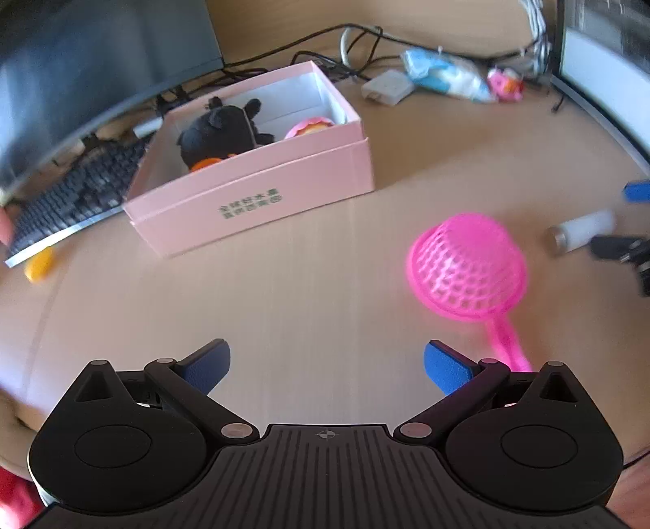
(1) Okay, the spot at pixel <245, 63> versus the spot at pixel <361, 197>: which one's closer to the camera?
Solution: The spot at pixel <361, 197> is the nearer one.
(2) Compute the depth of the spot at pixel <325, 107> in camera coordinates.
Solution: It's 343 mm away.
(3) How much distance separates the camera from the spot at pixel <136, 199>?
Solution: 204 mm or so.
(4) What distance separates the spot at pixel <96, 353> from the camera?
Solution: Close to 214 mm.
(5) Distance of the spot at pixel <344, 330> from the lens?
Solution: The depth is 188 mm.
(6) what is distance of the spot at pixel <371, 332> to the camera
Solution: Roughly 184 mm.
